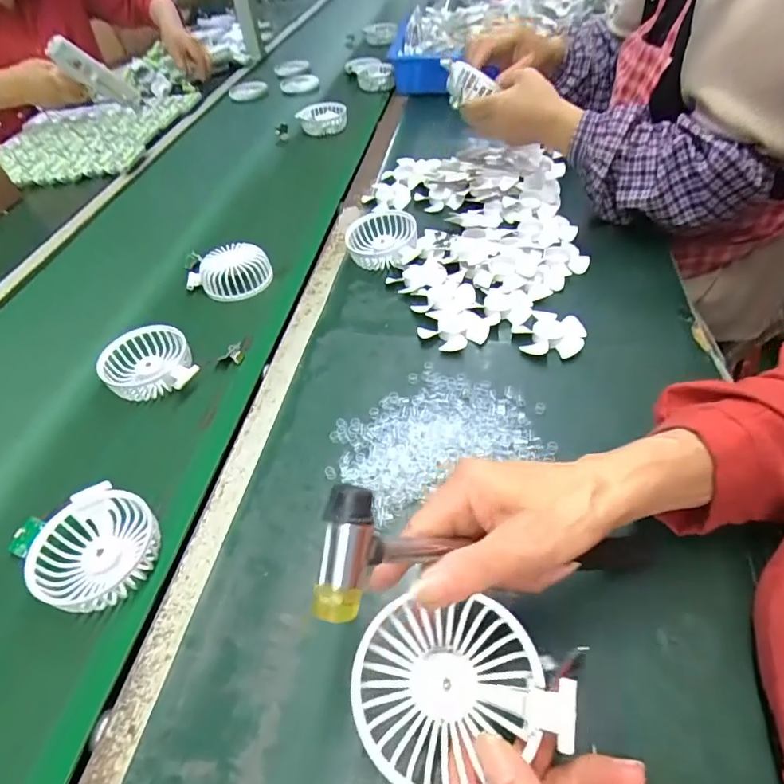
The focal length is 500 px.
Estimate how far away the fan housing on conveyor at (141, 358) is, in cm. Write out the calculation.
Opposite edges: (101, 381), (187, 342)
True size: about 10.0 cm
Apparent size = sqrt((187 - 101)^2 + (381 - 342)^2) = 94 px
Distance = focal length * true size / apparent size = 500 * 10.0 / 94 = 53.2 cm
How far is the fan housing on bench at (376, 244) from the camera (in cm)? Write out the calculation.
Opposite edges: (344, 237), (417, 237)
True size: about 9.3 cm
Apparent size = 417 - 344 = 73 px
Distance = focal length * true size / apparent size = 500 * 9.3 / 73 = 63.7 cm
